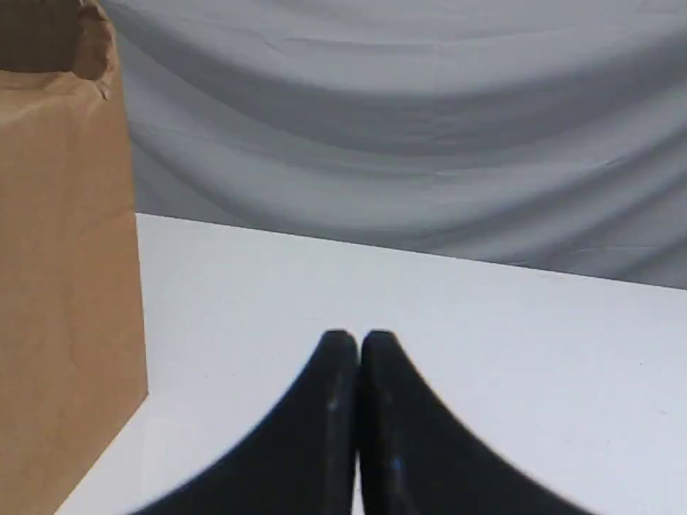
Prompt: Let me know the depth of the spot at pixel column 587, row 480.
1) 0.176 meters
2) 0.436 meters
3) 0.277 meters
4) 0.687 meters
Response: 2)

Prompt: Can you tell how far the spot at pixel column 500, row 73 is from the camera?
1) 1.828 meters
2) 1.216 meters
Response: 2)

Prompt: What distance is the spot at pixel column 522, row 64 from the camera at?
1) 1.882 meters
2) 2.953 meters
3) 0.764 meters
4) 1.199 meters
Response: 4)

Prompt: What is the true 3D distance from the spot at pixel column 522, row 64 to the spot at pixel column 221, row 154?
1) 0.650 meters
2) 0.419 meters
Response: 1)

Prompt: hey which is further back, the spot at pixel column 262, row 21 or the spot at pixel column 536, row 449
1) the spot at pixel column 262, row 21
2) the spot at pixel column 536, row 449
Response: 1)

